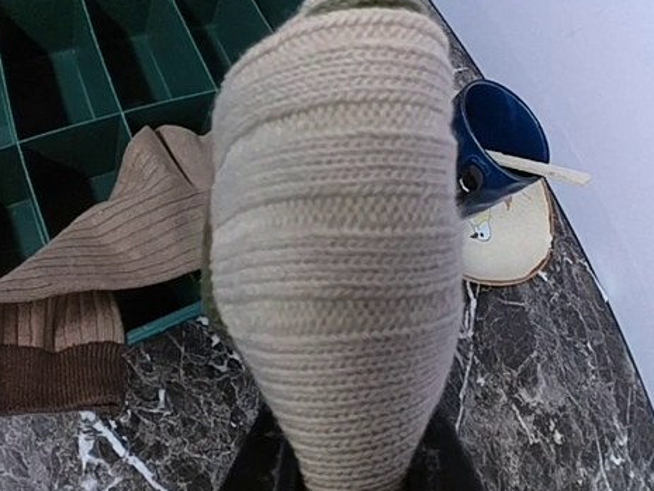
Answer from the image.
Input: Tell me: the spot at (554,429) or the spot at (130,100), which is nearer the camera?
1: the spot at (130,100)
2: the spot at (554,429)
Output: 1
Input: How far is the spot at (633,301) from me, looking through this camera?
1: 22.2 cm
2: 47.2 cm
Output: 2
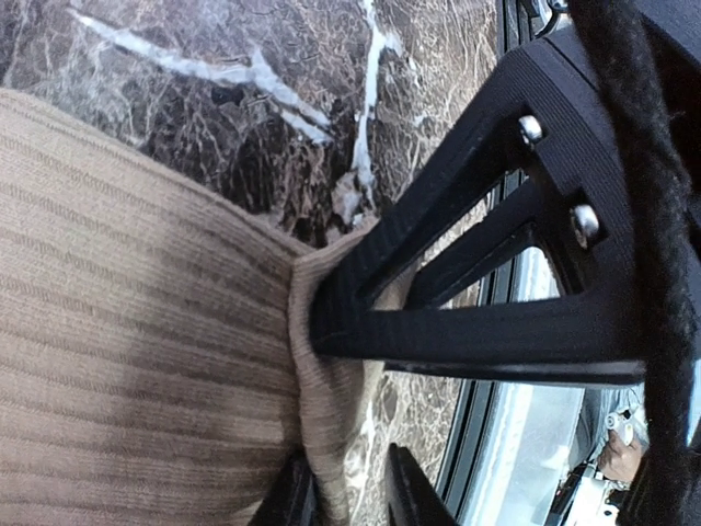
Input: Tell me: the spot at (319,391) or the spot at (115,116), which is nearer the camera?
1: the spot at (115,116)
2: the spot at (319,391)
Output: 1
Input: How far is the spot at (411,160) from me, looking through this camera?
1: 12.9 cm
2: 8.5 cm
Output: 1
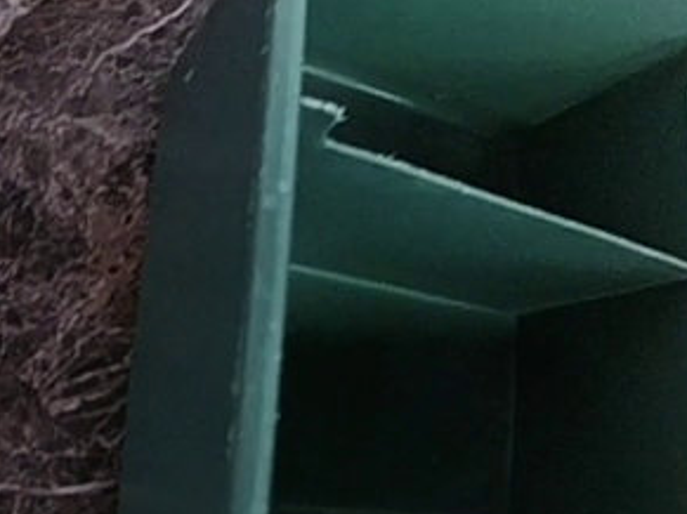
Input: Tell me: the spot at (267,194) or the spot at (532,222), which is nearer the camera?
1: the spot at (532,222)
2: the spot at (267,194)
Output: 2
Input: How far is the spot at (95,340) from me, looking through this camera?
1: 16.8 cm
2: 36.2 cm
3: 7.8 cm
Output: 1
